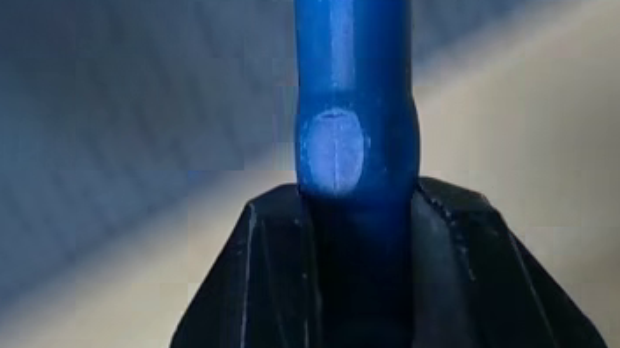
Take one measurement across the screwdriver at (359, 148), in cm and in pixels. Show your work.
Real size ≈ 1.8 cm
Edges: (295, 150), (418, 148)
Apparent size = sqrt((418 - 295)^2 + (150 - 148)^2) = 123 px
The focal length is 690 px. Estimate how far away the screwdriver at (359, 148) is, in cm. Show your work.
Distance = focal length * real size / apparent size = 690 * 1.8 / 123 = 10.1 cm
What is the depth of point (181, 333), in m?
0.072
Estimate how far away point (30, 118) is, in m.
0.299
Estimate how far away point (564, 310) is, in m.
0.072
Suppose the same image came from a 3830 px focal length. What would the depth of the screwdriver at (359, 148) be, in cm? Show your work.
Distance = focal length * real size / apparent size = 3830 * 1.8 / 123 = 56.0 cm
